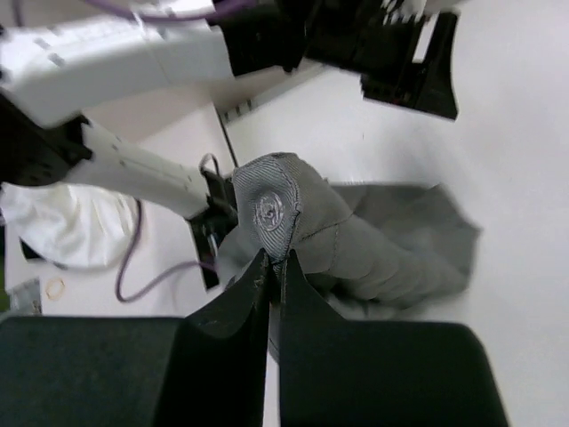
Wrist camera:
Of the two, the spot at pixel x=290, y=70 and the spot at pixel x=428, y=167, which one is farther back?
The spot at pixel x=428, y=167 is farther.

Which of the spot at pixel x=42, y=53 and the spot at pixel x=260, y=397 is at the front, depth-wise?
The nearer one is the spot at pixel x=260, y=397.

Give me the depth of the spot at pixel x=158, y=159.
That's 17.9 inches.

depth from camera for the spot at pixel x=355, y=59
Maybe 14.1 inches.

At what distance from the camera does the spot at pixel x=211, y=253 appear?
Maybe 26.1 inches.

